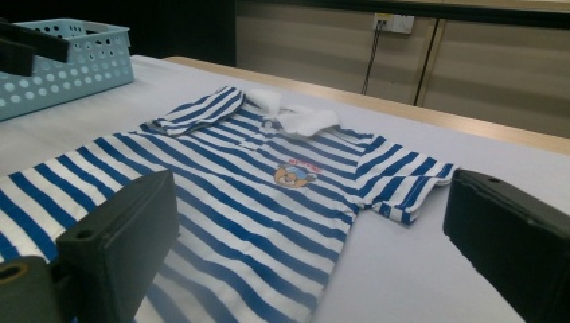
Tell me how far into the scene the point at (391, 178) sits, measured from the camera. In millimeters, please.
260

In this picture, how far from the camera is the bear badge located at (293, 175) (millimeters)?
273

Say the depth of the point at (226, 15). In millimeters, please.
1295

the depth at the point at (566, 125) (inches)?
44.1

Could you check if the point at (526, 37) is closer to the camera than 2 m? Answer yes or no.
Yes.

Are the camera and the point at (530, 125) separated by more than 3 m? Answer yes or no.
No.

